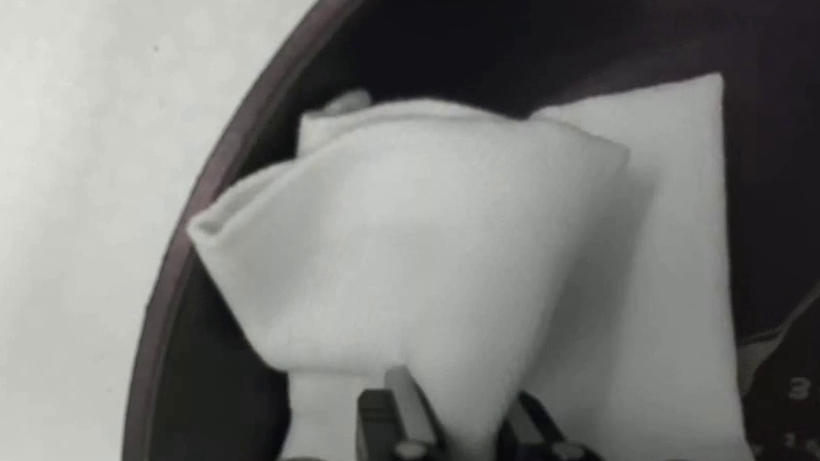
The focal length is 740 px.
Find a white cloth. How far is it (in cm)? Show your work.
Pixel: (463, 245)
Endpoints: (235, 315), (725, 272)
Size in the image = sqrt((725 - 235)^2 + (315 - 272)^2) = 492 px
Actual size ≈ 10.6 cm
Depth = focal length * actual size / size in the image = 740 * 10.6 / 492 = 15.9 cm
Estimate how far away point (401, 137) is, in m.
0.15
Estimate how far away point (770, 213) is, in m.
0.18
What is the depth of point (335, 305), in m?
0.16
